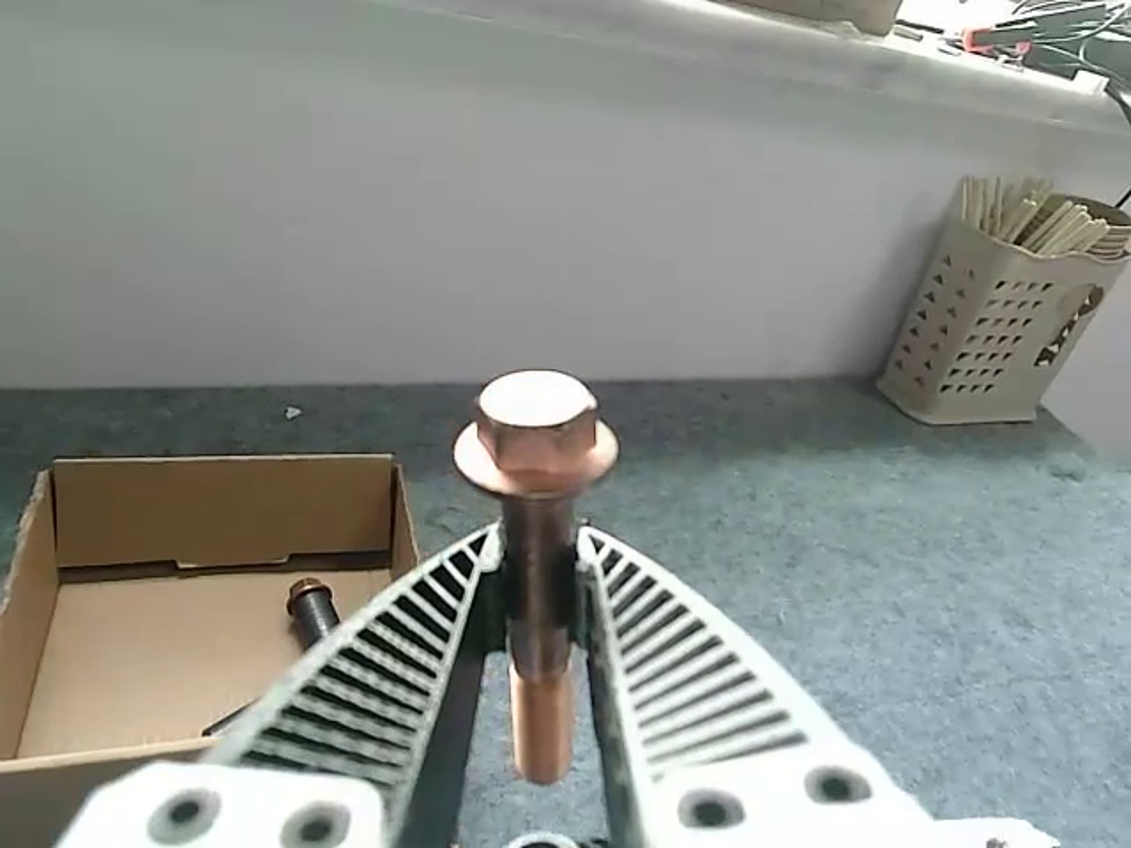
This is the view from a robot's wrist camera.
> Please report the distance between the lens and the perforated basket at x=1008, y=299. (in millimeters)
611 mm
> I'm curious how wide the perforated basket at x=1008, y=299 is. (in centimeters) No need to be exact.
14 cm
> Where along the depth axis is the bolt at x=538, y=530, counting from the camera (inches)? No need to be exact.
5 in
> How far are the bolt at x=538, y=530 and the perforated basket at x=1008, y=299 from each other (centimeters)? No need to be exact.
61 cm
